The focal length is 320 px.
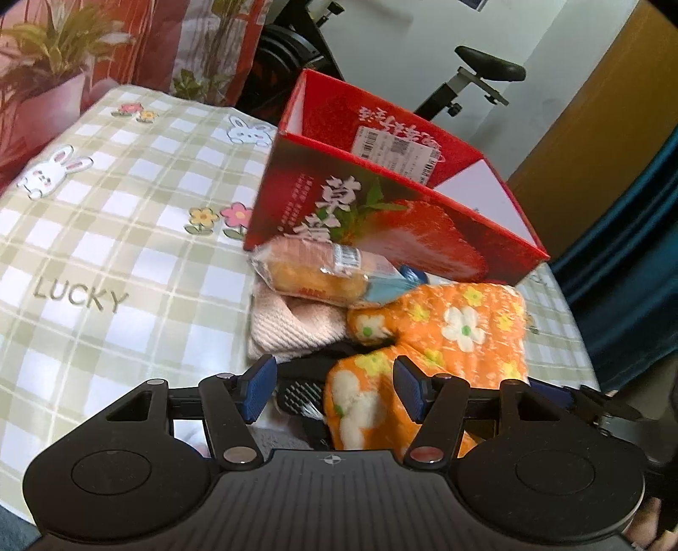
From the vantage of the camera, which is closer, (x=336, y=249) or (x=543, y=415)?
(x=543, y=415)

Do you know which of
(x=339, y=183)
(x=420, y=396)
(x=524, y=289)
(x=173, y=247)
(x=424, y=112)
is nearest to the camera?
(x=420, y=396)

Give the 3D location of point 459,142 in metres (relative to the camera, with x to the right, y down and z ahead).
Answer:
(0.190, -0.217, 0.418)

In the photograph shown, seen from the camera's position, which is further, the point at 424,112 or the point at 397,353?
the point at 424,112

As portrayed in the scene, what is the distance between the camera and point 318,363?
214mm

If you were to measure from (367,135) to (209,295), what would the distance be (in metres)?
0.315

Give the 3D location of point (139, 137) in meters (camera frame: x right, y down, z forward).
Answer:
(-0.257, -0.196, 0.328)

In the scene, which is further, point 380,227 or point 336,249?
point 380,227

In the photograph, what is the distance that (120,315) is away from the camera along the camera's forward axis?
0.207 metres

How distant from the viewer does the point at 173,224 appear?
27.7cm

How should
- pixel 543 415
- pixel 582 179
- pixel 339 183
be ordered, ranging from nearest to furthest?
pixel 543 415, pixel 339 183, pixel 582 179

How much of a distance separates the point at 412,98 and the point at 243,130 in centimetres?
100.3

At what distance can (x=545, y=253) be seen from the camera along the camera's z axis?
0.960ft

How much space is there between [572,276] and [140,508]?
113.6 centimetres

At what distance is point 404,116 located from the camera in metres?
0.393

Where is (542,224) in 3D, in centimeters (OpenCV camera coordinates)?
(61.3, -18.4, 77.5)

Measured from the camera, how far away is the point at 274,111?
1012mm

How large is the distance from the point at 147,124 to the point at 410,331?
1.428 ft

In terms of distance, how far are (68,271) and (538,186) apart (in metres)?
0.968

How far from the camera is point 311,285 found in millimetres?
210

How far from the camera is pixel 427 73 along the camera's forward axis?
1.042 metres

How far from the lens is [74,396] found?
157 millimetres

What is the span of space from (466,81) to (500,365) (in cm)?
99.9
